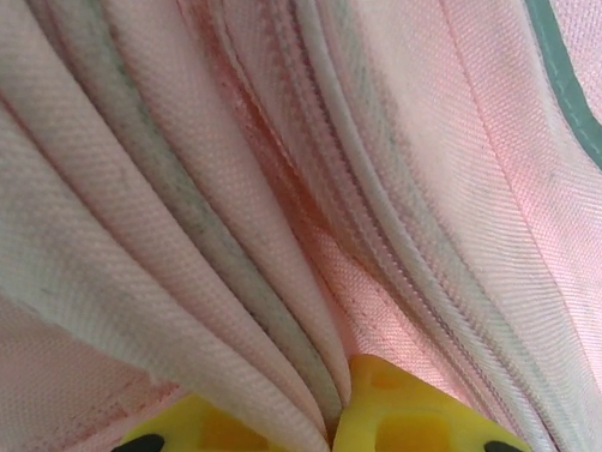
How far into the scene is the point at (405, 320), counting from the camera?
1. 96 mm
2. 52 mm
1

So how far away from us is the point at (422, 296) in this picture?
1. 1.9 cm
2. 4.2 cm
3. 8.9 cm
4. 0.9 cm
3

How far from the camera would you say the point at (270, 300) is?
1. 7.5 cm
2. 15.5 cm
1

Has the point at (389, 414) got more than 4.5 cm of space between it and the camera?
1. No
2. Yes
2

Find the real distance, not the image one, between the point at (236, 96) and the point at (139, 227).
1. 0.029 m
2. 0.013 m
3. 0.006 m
1

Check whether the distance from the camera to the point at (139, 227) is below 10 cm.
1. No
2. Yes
2

